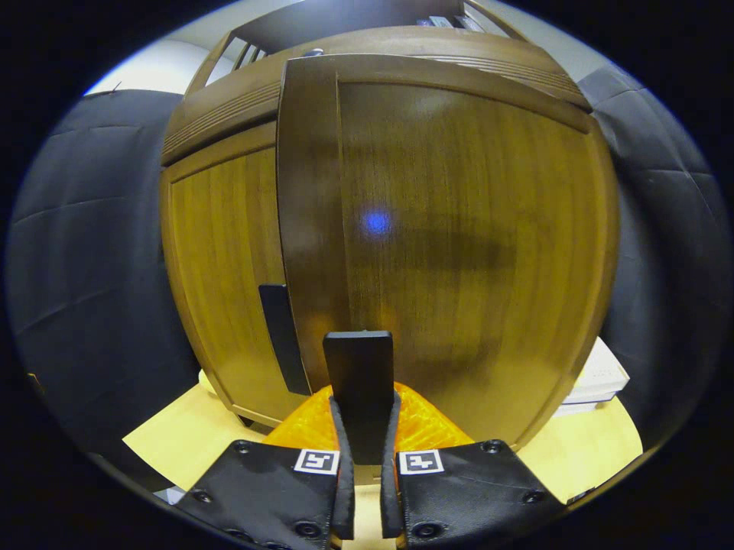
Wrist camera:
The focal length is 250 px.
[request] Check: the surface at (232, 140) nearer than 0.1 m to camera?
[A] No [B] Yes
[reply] [A]
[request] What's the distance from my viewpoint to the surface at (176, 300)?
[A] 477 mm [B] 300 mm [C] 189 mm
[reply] [B]
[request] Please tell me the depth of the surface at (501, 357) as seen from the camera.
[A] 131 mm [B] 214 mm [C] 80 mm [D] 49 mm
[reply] [B]
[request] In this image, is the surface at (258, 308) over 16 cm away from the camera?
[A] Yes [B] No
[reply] [A]
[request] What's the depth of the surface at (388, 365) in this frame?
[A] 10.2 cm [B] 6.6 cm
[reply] [A]
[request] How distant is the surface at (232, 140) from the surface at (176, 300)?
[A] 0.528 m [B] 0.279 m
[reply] [B]
